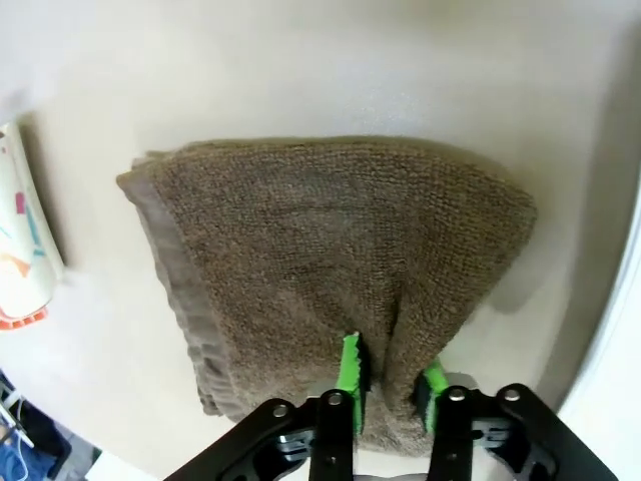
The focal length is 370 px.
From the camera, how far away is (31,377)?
0.376 meters

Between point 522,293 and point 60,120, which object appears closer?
point 522,293

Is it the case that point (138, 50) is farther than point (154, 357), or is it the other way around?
point (154, 357)

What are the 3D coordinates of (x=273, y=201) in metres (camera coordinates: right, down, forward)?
(-0.014, -0.018, 0.127)

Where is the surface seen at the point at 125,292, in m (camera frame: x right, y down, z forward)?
(-0.110, 0.023, 0.193)

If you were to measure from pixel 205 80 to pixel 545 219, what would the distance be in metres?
0.130

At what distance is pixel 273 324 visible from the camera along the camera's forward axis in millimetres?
149

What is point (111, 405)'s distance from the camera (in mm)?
293

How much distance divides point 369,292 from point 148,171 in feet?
0.320

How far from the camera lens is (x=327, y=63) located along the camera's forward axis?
10.6cm

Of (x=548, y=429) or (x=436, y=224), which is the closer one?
(x=548, y=429)

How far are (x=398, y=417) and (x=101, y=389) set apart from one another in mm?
276

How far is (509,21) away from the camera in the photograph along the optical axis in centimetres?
8.3

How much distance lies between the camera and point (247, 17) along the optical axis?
0.105 metres

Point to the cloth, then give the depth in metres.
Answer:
(321, 242), 0.130 metres

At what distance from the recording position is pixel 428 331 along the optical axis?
122 mm

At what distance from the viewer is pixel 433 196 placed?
11.1 centimetres

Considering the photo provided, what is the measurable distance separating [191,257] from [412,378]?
0.100 metres
